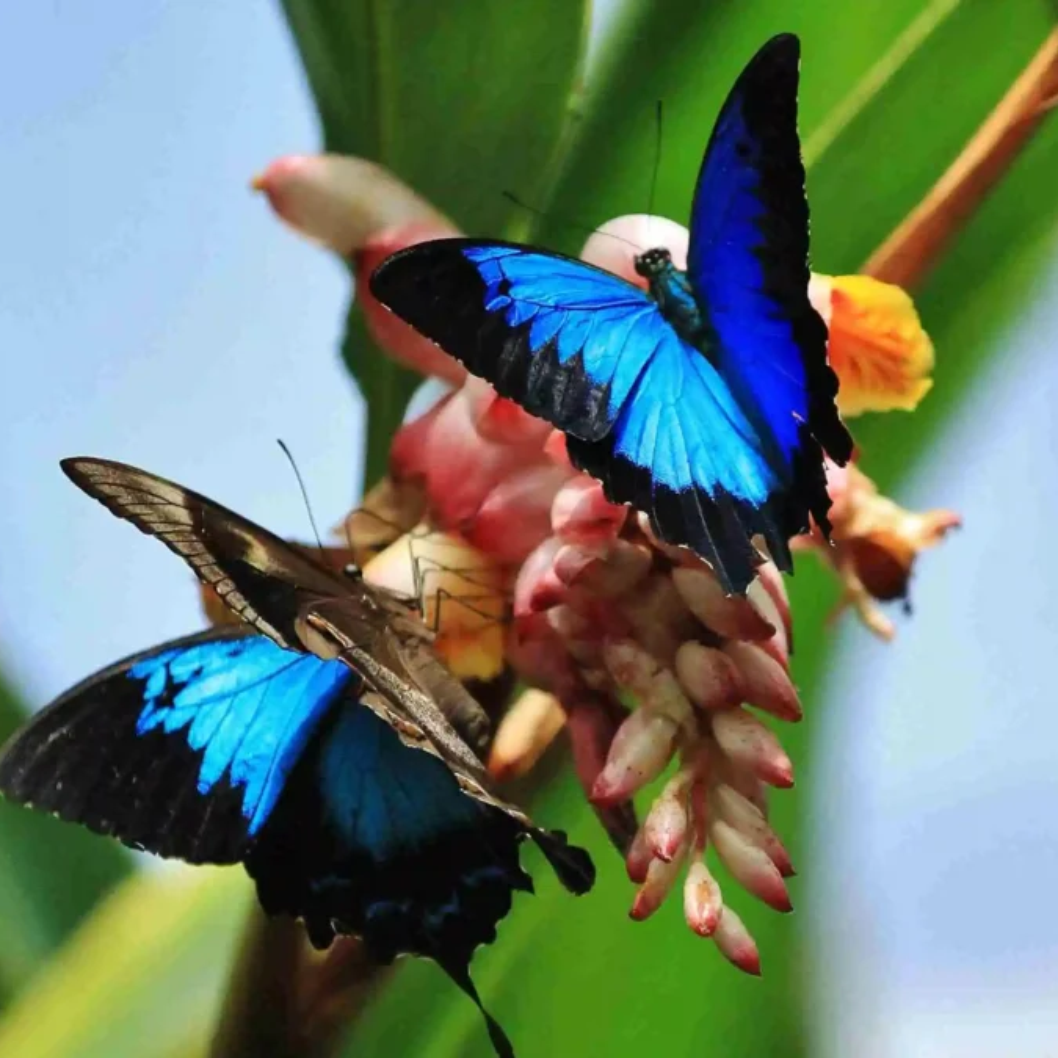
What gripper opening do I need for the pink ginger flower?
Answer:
9.1 cm
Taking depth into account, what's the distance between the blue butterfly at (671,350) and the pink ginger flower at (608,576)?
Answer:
3.7 cm
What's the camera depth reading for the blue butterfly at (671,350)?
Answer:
33.4 cm
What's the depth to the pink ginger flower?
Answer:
33.5 cm
